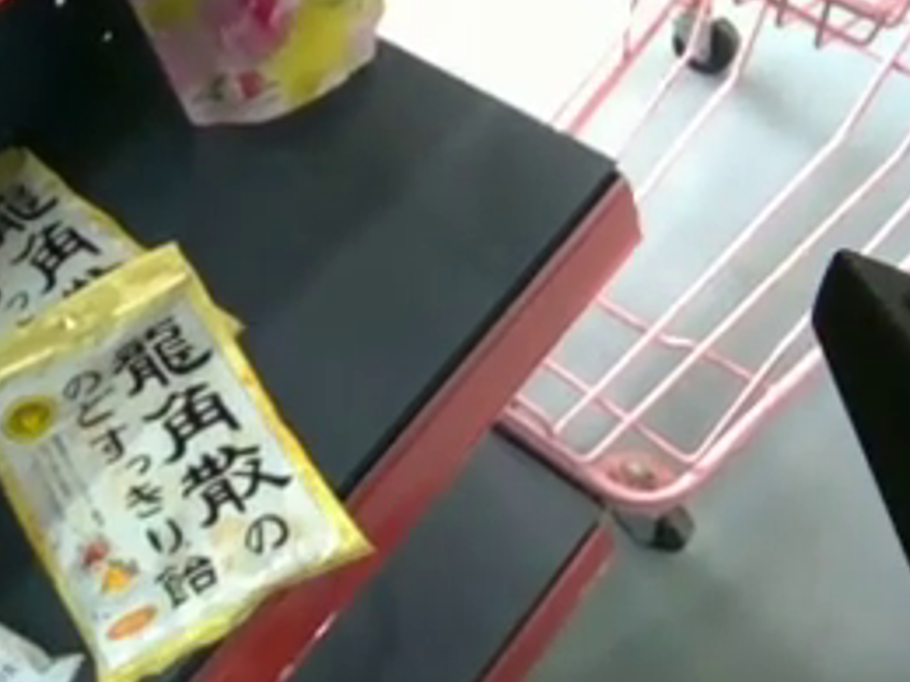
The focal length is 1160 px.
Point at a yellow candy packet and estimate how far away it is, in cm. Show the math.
Location: (176, 505)
Edges: (34, 537), (262, 393)
Apparent size = √((262 − 34)² + (537 − 393)²) = 270 px
Actual size ≈ 12.1 cm
Depth = focal length × actual size ÷ apparent size = 1160 × 12.1 ÷ 270 = 52.0 cm
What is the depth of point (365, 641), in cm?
89.9
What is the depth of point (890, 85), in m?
1.25
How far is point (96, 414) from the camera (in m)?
0.54
